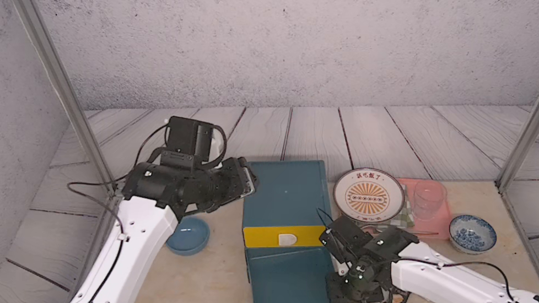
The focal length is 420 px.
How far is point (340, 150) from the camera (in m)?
1.19
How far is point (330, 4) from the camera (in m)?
0.89
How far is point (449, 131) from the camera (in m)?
1.15
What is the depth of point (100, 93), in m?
1.04
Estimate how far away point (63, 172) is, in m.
1.04
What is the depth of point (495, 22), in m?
0.92
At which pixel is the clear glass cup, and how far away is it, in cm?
(429, 196), 114.5 cm
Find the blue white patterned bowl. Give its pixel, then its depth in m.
(471, 234), 1.089 m
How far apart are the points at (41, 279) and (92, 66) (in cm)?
50.9
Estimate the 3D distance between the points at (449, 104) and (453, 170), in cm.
24.1
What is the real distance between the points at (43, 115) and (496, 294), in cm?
97.8
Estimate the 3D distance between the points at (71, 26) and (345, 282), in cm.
80.6
